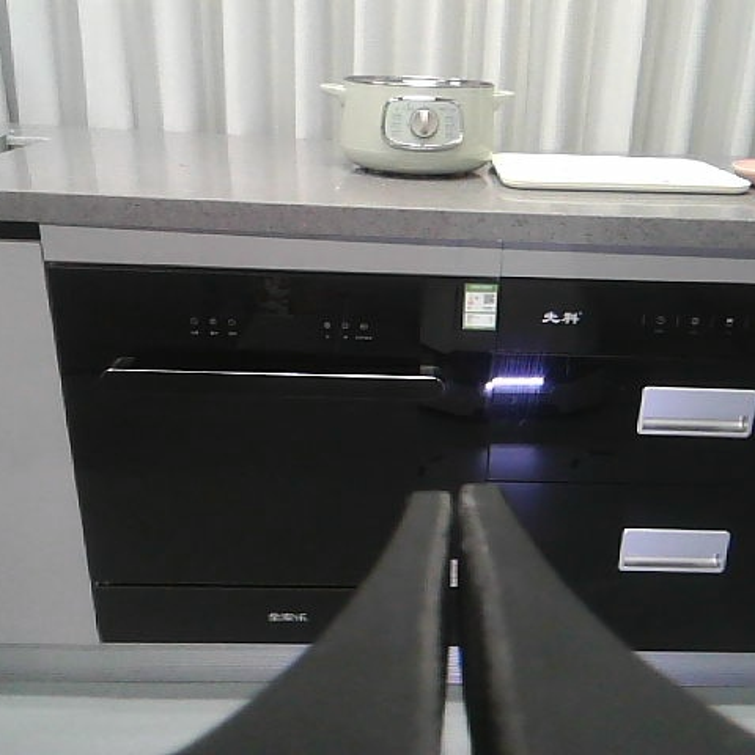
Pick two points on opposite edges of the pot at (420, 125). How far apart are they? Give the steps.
Actual size ~ 22.7 cm
Edge pixels: (342, 125), (493, 125)
Size in pixels = 493 - 342 = 151 px
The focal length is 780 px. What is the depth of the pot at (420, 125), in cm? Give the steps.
Distance = focal length * actual size / size in pixels = 780 * 22.7 / 151 = 117.3 cm
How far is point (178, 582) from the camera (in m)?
1.178
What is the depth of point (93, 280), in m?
1.001
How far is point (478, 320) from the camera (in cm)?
104.3
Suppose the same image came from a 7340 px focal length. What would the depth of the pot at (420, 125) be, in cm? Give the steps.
Distance = focal length * actual size / size in pixels = 7340 * 22.7 / 151 = 1103.4 cm
